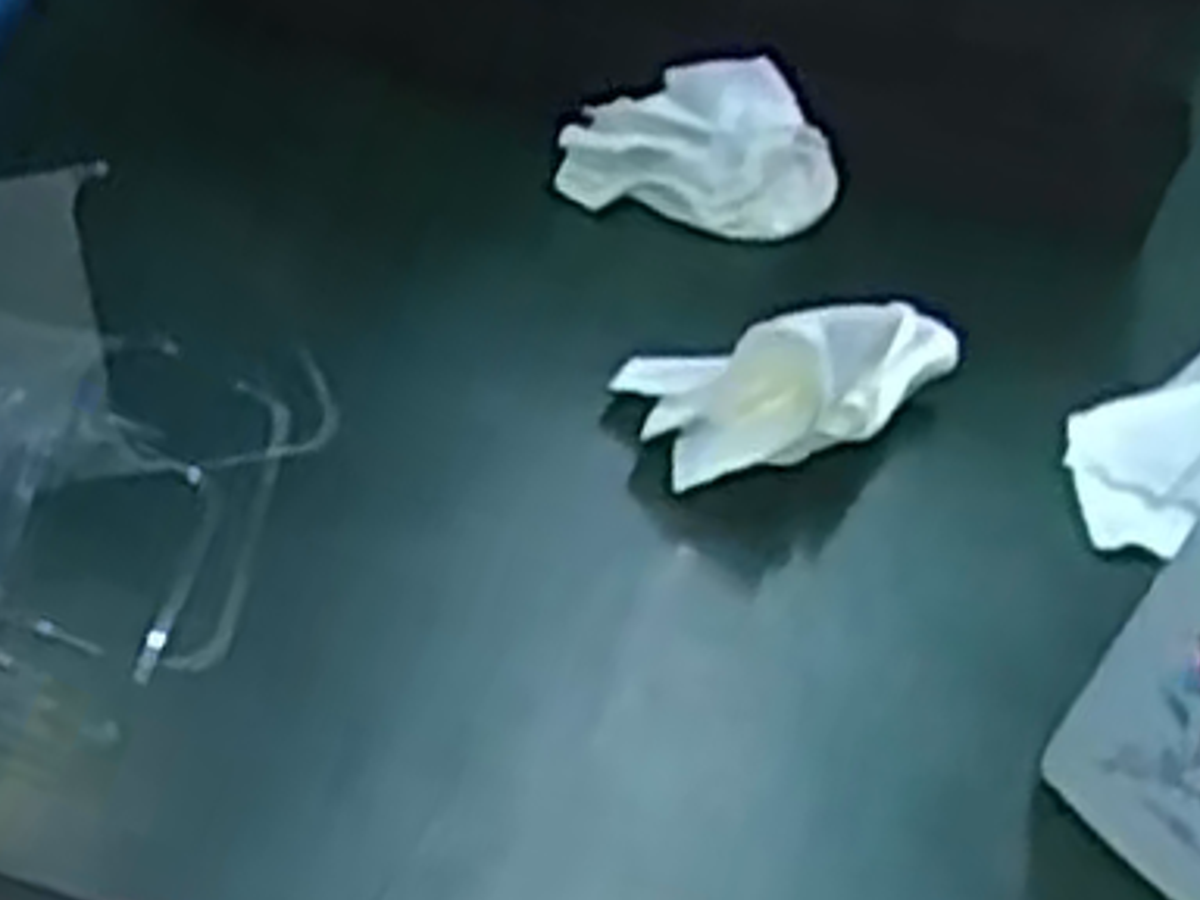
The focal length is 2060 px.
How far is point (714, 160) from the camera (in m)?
0.45
